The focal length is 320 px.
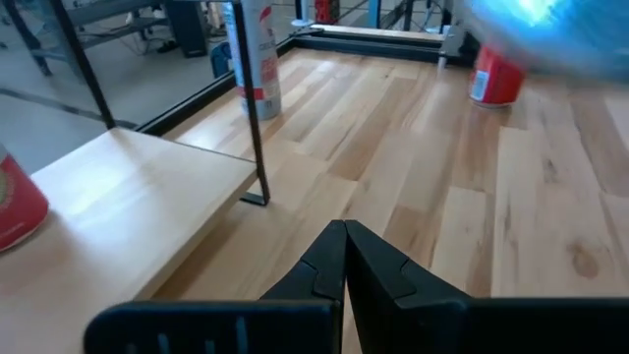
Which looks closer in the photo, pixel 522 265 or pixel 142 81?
pixel 522 265

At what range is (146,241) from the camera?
8.92 inches

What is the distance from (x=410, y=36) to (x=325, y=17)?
11.072 feet

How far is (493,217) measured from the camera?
0.948 feet

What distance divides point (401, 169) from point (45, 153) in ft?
8.227

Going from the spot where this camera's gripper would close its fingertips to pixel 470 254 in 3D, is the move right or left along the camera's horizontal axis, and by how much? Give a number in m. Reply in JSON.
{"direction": "right", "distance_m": 0.116}

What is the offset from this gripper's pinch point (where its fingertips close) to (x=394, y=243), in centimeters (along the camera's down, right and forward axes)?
(3.5, 5.7, 16.3)

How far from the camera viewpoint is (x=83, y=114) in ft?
8.022

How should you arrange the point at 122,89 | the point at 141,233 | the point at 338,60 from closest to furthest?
1. the point at 141,233
2. the point at 338,60
3. the point at 122,89

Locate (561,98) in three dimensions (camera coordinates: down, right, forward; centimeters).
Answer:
(-11.8, 35.7, 45.9)

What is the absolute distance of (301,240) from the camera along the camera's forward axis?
0.280 meters

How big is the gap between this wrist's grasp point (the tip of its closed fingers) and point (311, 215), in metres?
0.193

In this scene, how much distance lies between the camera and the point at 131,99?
262.6 cm

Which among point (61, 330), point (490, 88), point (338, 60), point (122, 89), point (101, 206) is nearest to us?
point (61, 330)

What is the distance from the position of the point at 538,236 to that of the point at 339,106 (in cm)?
29.9

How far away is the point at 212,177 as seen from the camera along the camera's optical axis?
0.280 meters

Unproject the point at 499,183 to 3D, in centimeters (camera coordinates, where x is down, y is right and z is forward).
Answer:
(0.4, 18.8, 32.4)

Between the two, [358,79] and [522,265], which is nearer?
[522,265]

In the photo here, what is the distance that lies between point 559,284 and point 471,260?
62 millimetres

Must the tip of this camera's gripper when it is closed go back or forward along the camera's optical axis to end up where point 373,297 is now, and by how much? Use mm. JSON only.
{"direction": "back", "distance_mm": 39}

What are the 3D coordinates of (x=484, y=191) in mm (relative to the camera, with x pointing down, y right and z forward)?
(11, 168, 318)

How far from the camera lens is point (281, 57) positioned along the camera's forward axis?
649mm

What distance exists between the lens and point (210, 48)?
3.474 metres

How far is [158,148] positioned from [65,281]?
15.2 centimetres

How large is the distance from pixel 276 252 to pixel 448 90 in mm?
387

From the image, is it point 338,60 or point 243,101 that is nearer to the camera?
point 243,101

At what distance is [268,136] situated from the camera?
41.6 cm
